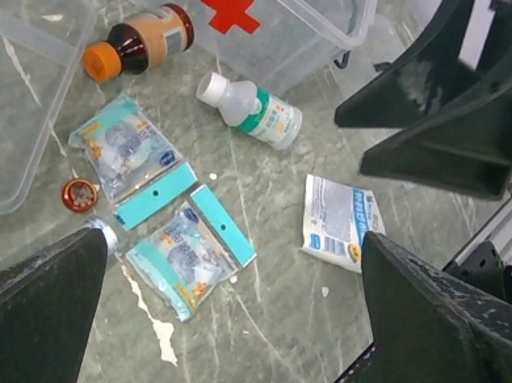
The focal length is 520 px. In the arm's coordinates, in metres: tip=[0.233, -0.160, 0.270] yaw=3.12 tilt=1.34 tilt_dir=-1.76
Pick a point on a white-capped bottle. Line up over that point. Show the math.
White-capped bottle: pixel (248, 109)
Where the gripper would land: (37, 334)
Gap right in the image: about 0.142 m
Gap up in the image: about 0.206 m
Image right, in the arm's axes = (cos(yaw), sin(yaw)) = (cos(3.12), sin(3.12)) = (-1.000, 0.022)
Image up, in the arm's axes = (-sin(yaw), cos(yaw)) = (-0.022, -1.000)
Move = gap right * image right + gap up * image up = 0.142 * (-1.000, 0.022) + 0.206 * (-0.022, -1.000) = (-0.147, -0.203) m
New position = tip + move = (0.233, -0.160) + (-0.147, -0.203) = (0.086, -0.363) m
Distance to move = sqrt((-0.147)^2 + (-0.203)^2) = 0.251 m
Lined up already (within 0.02 m)? 0.251 >= 0.02, so no
